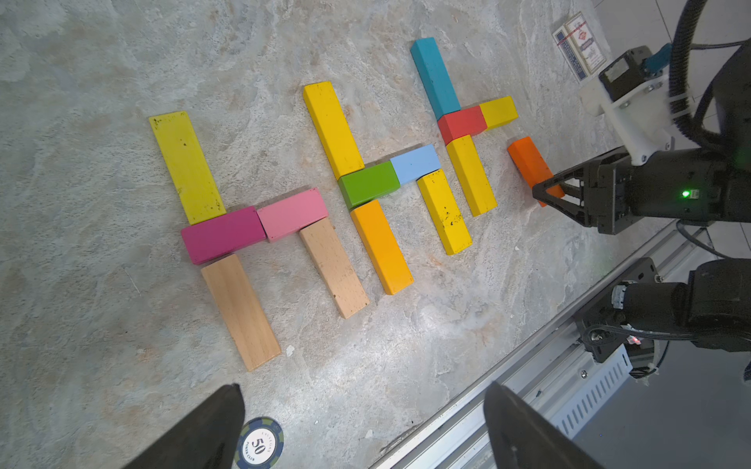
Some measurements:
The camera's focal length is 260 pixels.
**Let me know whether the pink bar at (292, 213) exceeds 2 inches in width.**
No.

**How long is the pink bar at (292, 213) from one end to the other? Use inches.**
2.4 inches.

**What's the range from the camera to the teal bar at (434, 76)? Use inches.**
12.6 inches.

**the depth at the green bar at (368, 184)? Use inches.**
10.8 inches.

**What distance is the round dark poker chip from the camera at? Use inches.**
8.6 inches.

